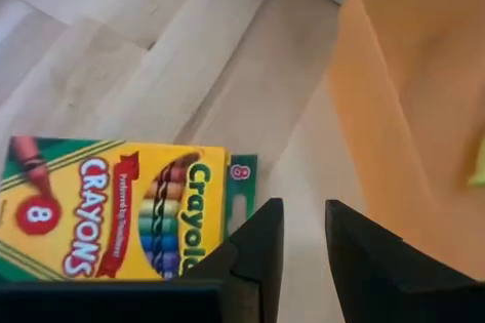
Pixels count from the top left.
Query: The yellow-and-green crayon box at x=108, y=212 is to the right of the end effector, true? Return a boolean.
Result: false
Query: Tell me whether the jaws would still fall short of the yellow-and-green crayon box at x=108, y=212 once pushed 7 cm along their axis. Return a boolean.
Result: false
